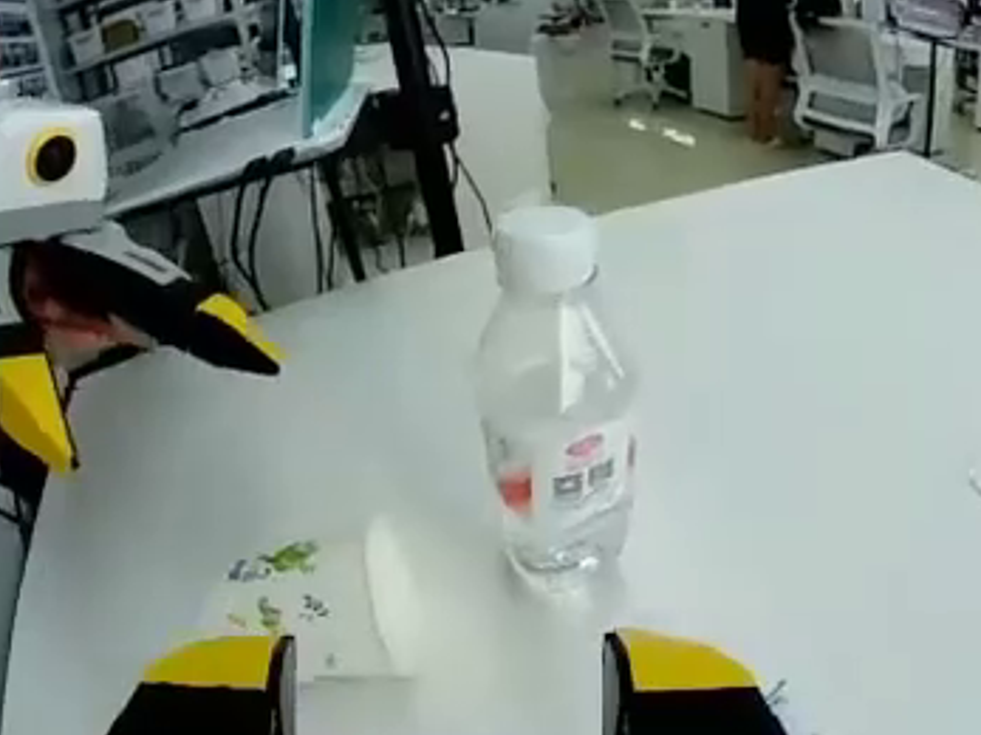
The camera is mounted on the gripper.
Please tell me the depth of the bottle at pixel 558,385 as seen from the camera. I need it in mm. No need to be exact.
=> 188 mm
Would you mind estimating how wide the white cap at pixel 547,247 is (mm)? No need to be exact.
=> 30 mm
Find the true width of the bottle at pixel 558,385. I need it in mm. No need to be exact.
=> 54 mm
